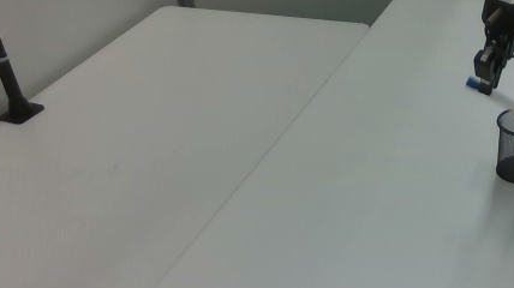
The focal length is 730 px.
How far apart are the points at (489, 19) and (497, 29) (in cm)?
1.9
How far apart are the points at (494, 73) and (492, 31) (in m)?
0.081
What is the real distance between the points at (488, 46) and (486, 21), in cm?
3.7
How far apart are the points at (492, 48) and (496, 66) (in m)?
0.046
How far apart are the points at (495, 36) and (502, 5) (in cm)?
4.6
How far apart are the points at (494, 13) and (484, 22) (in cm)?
2.7
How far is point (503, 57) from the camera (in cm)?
111.9
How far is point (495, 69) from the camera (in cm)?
113.4
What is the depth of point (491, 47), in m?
1.091
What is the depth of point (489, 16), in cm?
107.2
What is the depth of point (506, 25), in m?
1.064
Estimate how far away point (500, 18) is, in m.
1.060
